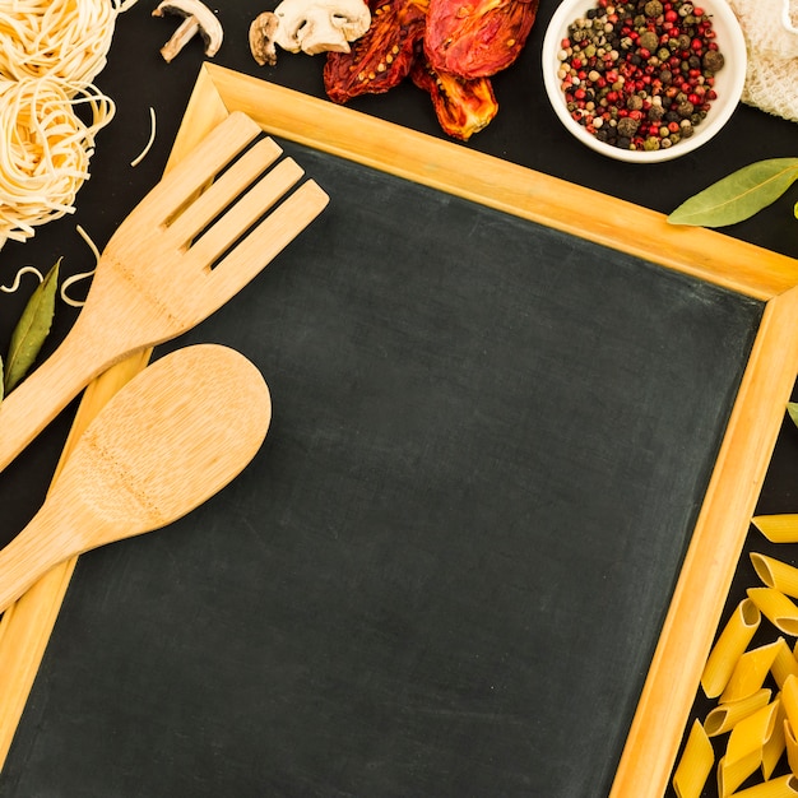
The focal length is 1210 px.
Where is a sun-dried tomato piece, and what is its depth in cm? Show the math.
Pixel: (457, 100)
Endpoints: (413, 65), (487, 124)
Span in pixels = sqrt((487 - 413)^2 + (124 - 65)^2) = 95 px
True span ≈ 4.4 cm
Distance from the camera = focal length * true span / span in pixels = 1210 * 4.4 / 95 = 56.0 cm
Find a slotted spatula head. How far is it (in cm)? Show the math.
Pixel: (204, 230)
Endpoints: (115, 319), (291, 158)
Span in pixels = sqrt((291 - 115)^2 + (319 - 158)^2) = 239 px
True span ≈ 10.7 cm
Distance from the camera = focal length * true span / span in pixels = 1210 * 10.7 / 239 = 54.2 cm
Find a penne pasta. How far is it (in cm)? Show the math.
Pixel: (729, 648)
Endpoints: (706, 696), (752, 602)
Span in pixels = sqrt((752 - 706)^2 + (696 - 602)^2) = 105 px
True span ≈ 4.9 cm
Distance from the camera = focal length * true span / span in pixels = 1210 * 4.9 / 105 = 56.5 cm
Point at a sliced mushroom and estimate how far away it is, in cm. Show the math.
Pixel: (264, 38)
Endpoints: (263, 65), (265, 12)
Span in pixels = sqrt((265 - 263)^2 + (65 - 12)^2) = 53 px
True span ≈ 2.6 cm
Distance from the camera = focal length * true span / span in pixels = 1210 * 2.6 / 53 = 59.4 cm
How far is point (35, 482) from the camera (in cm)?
57.1
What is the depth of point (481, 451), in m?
0.556
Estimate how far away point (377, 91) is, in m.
0.572
